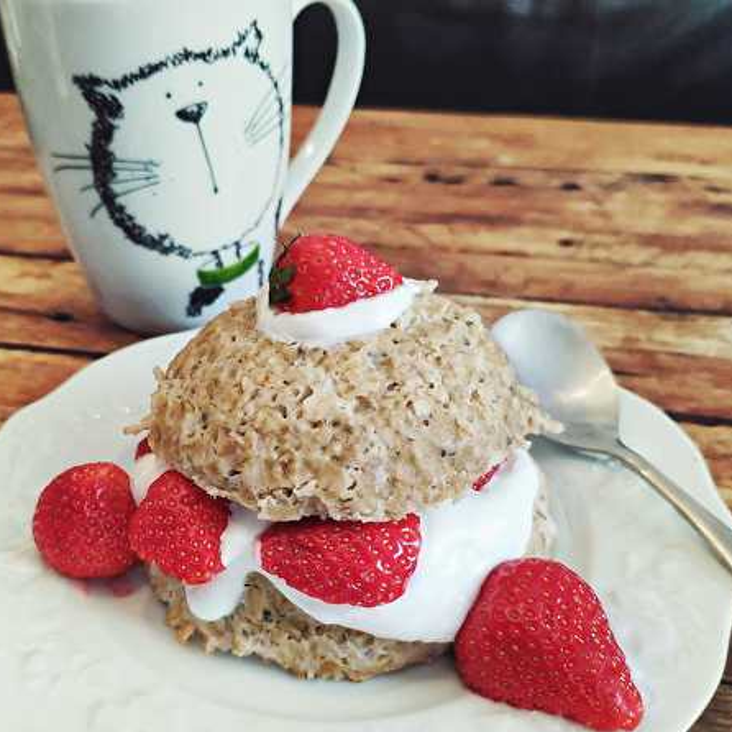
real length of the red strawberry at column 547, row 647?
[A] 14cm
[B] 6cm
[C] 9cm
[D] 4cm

D

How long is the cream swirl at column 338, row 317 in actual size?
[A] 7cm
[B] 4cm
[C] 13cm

B

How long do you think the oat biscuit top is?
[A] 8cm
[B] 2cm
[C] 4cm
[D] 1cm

A

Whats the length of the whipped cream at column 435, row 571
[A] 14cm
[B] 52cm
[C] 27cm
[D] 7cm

D

